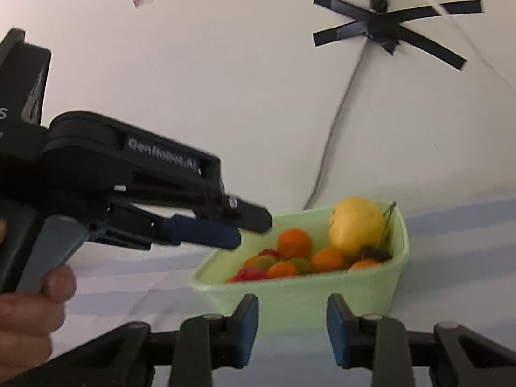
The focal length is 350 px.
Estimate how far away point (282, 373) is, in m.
0.216
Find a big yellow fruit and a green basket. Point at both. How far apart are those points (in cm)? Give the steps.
Big yellow fruit: pixel (357, 220), depth ≈ 31.1 cm
Green basket: pixel (292, 304), depth ≈ 24.1 cm
Offset in the image plane ≈ 8.4 cm
Depth offset = 31.1 - 24.1 = 7.0 cm
Straight-line distance = √(offset in the image plane² + depth offset²) = √(8.4² + 7.0²) = 10.9 cm
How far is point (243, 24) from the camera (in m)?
0.393
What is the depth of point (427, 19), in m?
0.362
